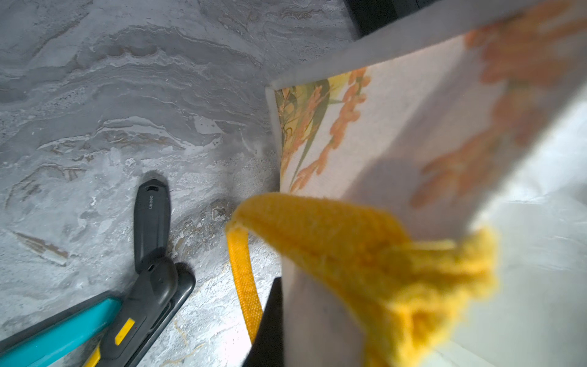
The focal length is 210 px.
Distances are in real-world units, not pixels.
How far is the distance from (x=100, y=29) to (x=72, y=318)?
0.904ft

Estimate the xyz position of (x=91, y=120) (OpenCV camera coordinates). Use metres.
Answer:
(-0.207, -0.054, 0.214)

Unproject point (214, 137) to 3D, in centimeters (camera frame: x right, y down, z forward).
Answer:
(-9.3, -4.4, 25.1)

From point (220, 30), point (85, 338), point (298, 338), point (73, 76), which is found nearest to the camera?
point (298, 338)

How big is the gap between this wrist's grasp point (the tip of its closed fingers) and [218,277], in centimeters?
17.5

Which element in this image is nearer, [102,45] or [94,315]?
[94,315]

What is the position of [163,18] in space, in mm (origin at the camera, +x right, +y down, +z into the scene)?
(-152, -177, 246)

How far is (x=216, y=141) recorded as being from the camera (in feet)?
0.824

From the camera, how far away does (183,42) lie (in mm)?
251

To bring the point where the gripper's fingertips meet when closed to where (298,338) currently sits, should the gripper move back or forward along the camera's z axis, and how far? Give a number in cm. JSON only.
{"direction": "back", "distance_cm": 3.5}

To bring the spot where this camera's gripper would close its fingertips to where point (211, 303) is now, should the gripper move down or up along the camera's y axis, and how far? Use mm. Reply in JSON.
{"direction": "down", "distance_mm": 86}

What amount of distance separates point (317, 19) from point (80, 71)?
0.307 m

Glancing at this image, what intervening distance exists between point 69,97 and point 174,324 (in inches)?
9.72

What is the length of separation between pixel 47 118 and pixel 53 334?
18.8 cm

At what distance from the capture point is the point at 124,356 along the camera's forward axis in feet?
0.595

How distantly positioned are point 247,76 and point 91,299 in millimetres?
283

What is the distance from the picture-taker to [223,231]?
0.800ft

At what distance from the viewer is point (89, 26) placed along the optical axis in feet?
0.726

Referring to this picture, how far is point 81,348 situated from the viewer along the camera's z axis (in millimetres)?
195

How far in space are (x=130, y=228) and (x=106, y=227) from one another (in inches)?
0.81

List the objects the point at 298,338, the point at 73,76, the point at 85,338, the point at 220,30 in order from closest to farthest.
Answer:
the point at 298,338 → the point at 85,338 → the point at 73,76 → the point at 220,30

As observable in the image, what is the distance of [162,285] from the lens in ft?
0.631

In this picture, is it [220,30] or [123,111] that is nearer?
[123,111]

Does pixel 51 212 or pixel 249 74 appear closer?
pixel 51 212

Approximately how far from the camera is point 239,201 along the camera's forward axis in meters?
0.253

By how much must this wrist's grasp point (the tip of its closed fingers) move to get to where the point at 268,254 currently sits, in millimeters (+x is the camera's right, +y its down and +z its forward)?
(-28, 43, 163)

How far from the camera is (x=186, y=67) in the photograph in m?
0.249
